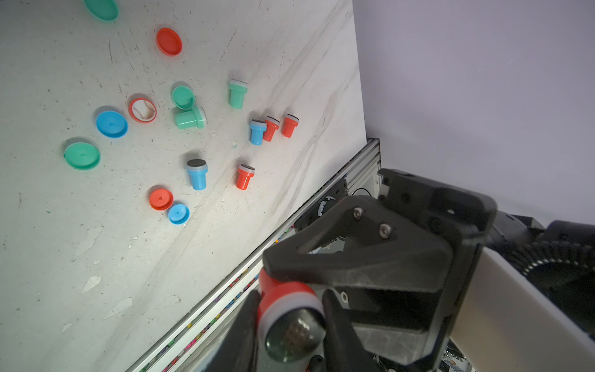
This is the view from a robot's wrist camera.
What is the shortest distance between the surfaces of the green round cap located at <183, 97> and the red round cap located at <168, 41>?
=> 1.3 inches
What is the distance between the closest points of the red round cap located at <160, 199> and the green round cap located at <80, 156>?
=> 2.4 inches
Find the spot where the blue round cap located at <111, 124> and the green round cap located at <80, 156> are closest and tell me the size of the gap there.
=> 0.6 inches
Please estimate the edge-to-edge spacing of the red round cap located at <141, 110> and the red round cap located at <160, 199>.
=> 3.0 inches
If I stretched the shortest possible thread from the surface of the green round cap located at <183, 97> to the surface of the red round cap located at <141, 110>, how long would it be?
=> 1.0 inches
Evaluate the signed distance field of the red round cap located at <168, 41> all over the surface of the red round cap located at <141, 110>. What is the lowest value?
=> 2.2 inches
